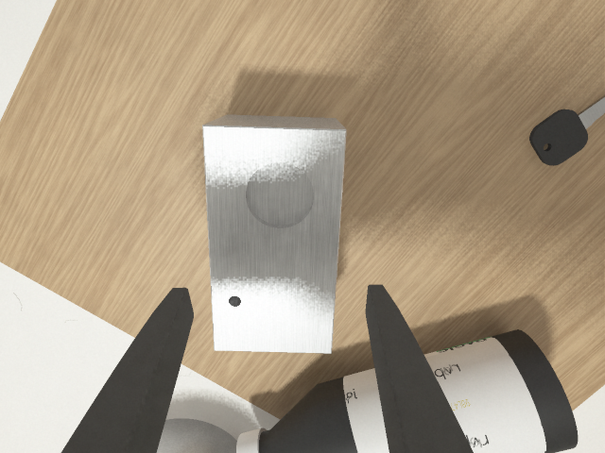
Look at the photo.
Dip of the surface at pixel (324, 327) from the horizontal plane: 0 deg
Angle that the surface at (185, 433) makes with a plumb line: 0 deg
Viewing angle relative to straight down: 20 deg
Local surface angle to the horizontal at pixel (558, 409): 26 deg
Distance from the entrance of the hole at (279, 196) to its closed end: 0.4 centimeters
